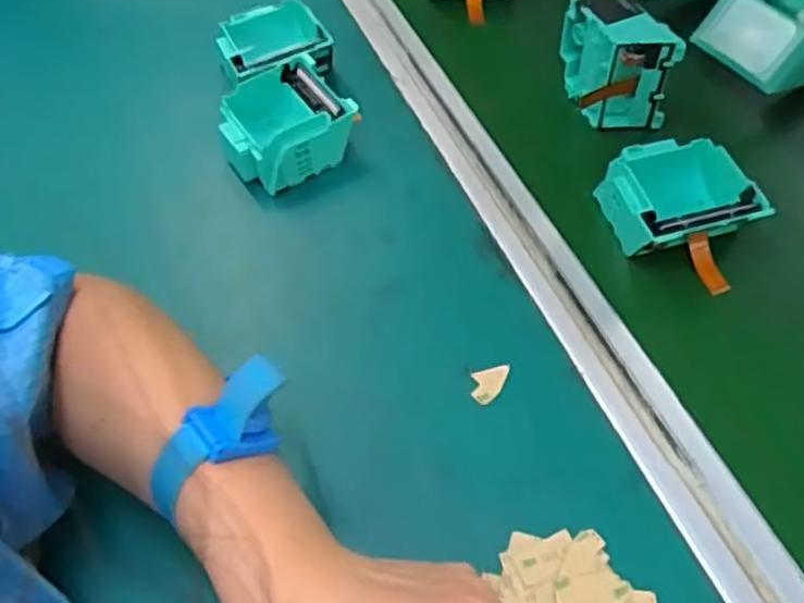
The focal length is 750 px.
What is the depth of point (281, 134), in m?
0.479
